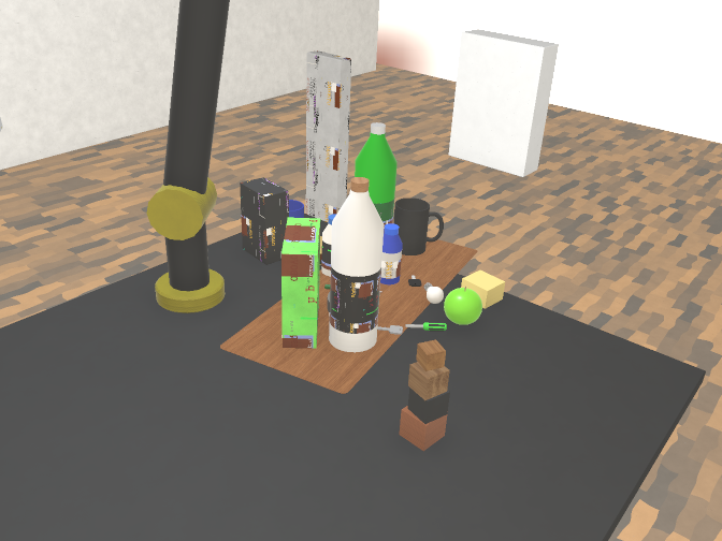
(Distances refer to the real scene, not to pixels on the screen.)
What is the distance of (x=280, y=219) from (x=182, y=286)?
0.27 meters

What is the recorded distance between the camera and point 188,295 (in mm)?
1331

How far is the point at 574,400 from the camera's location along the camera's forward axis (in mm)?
1147

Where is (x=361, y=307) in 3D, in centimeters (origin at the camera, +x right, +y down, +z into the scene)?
(0.1, 6.4, 120.5)

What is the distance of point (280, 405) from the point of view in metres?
1.11

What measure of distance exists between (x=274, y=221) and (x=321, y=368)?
0.41 meters

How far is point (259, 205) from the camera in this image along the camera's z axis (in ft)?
4.84

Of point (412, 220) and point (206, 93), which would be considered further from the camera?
point (412, 220)

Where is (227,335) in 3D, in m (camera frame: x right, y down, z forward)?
(-0.242, 0.118, 1.281)

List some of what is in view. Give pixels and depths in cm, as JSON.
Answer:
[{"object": "bottle", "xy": [391, 256], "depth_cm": 143.8}, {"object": "block", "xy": [429, 406], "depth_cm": 99.6}]

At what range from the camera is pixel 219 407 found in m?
1.10

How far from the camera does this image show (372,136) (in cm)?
142.3

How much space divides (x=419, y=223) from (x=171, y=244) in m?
0.55

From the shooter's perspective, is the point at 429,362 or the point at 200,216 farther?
the point at 200,216

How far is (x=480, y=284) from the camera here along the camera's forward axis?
55.13 inches

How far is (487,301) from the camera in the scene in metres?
1.39

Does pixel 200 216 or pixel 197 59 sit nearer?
pixel 197 59

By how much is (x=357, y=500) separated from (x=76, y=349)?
58.7cm
